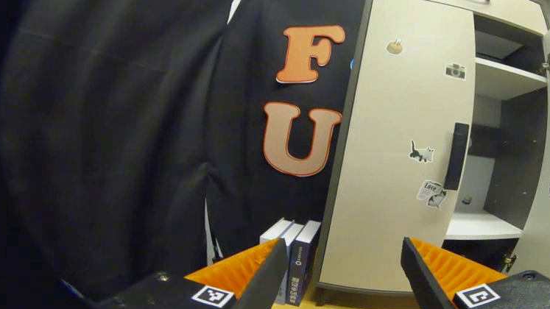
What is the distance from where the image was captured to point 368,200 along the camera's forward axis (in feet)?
1.46

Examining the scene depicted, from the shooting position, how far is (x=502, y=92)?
17.48 inches

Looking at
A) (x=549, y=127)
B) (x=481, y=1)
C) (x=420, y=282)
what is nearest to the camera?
(x=420, y=282)

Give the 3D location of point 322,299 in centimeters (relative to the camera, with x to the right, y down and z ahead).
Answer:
(9.4, 48.5, 56.0)

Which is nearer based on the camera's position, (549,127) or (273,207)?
(549,127)

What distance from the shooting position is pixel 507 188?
1.459 feet

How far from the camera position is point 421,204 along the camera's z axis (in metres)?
0.41

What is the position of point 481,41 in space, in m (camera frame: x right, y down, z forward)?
(0.610, -0.391, 0.429)

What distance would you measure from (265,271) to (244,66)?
3.307 ft

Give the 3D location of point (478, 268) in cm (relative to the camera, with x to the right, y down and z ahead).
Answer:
(9.3, 7.3, 7.2)

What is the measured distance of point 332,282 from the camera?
0.50 m

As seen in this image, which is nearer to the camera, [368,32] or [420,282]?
[420,282]

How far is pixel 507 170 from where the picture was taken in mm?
462

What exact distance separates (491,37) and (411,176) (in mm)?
554

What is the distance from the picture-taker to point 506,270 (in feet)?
1.06

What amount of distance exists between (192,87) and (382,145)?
0.78 metres

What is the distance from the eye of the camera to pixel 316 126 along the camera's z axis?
0.89 m

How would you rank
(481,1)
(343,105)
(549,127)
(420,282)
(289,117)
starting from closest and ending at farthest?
(420,282) < (549,127) < (481,1) < (343,105) < (289,117)

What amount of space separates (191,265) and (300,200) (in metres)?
0.69

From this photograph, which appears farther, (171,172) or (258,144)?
(258,144)

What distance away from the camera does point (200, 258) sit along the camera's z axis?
1.08 meters

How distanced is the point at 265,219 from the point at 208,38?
919mm

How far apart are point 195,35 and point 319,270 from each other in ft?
3.23
